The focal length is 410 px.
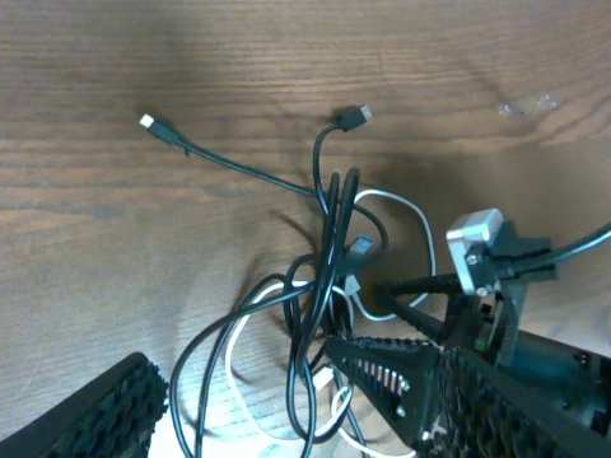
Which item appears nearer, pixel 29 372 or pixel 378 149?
pixel 29 372

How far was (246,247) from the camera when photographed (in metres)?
0.32

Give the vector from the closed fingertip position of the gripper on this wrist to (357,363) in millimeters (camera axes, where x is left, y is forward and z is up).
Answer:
(-35, 171, -52)

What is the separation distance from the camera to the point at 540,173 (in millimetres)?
430

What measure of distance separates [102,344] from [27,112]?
0.17 m

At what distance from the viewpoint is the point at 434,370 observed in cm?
21.8

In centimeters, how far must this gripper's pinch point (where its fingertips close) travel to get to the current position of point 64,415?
4.7

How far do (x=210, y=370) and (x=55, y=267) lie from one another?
12.6 centimetres

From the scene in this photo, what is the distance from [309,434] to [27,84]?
31.9 centimetres

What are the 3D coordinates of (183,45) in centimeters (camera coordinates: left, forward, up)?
(9.4, 31.8, 14.3)

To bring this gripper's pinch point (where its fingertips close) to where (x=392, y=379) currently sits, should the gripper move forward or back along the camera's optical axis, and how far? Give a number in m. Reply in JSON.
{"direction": "forward", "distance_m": 0.154}

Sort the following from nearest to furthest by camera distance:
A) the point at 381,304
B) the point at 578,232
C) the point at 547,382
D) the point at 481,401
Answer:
the point at 481,401, the point at 547,382, the point at 381,304, the point at 578,232

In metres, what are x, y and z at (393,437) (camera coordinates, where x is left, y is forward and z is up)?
(-0.072, 0.339, -0.171)

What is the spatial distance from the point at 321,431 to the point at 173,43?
1.050 ft

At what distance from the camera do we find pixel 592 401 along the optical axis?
0.701ft

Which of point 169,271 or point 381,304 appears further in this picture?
point 381,304

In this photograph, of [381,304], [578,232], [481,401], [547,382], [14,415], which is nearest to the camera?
[481,401]

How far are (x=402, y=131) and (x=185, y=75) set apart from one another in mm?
194

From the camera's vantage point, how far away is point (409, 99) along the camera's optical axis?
385mm

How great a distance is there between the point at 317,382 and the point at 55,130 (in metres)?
0.26

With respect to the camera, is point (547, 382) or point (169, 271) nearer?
point (547, 382)

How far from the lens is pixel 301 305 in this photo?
1.063 ft

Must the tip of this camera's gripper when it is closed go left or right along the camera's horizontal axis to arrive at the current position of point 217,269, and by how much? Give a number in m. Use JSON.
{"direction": "left", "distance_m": 0.063}

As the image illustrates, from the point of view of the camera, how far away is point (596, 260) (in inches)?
17.41

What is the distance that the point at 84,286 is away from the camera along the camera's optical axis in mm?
274

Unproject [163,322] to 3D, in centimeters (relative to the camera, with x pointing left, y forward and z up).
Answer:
(10.0, 28.9, -6.6)

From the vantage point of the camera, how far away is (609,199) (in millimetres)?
461
